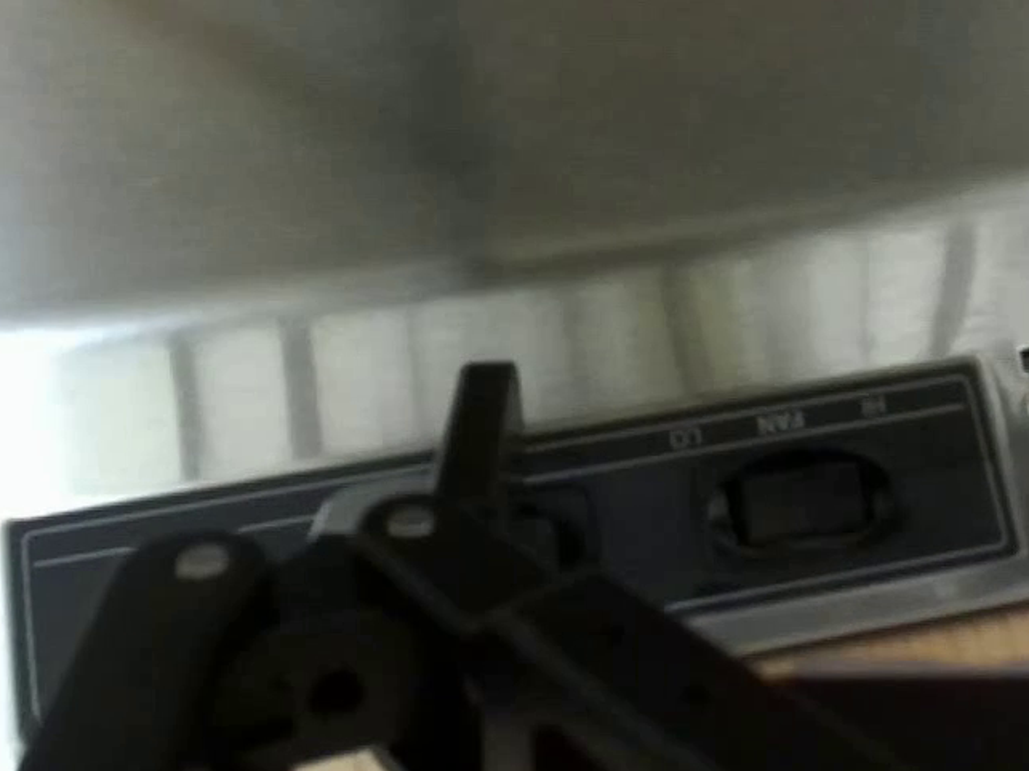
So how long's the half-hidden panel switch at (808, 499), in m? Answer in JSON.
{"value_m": 0.028}
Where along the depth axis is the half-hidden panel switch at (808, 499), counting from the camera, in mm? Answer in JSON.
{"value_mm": 174}
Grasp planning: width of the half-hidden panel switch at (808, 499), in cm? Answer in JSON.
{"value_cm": 1.5}
